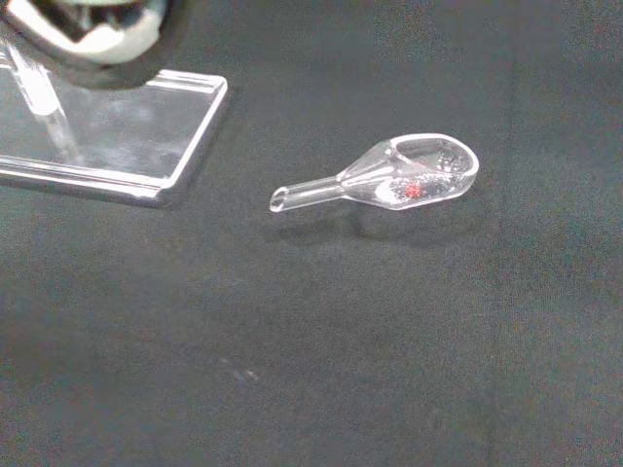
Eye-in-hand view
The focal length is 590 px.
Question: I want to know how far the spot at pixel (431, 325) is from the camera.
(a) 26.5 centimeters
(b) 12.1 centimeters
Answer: a

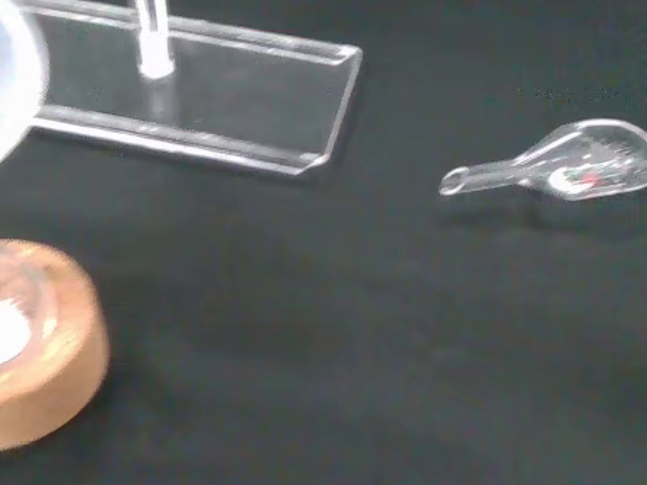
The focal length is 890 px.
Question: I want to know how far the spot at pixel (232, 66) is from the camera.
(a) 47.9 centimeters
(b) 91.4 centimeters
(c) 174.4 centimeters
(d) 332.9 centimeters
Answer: a

